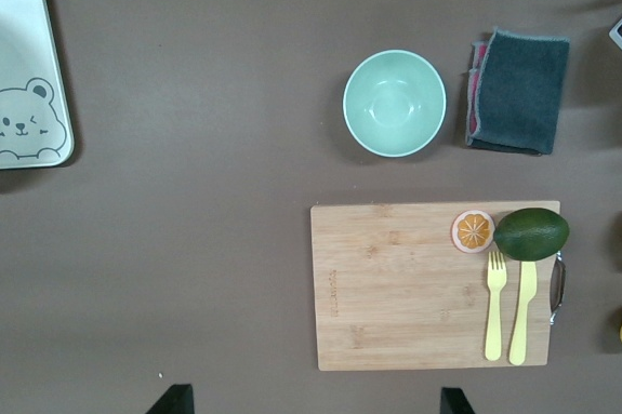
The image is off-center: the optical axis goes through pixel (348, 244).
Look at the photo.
(1) so where's the orange slice relative to the camera? x, y, z please, in centimeters, axes x right, y down, z forward.
Solution: 16.2, -2.3, 55.0
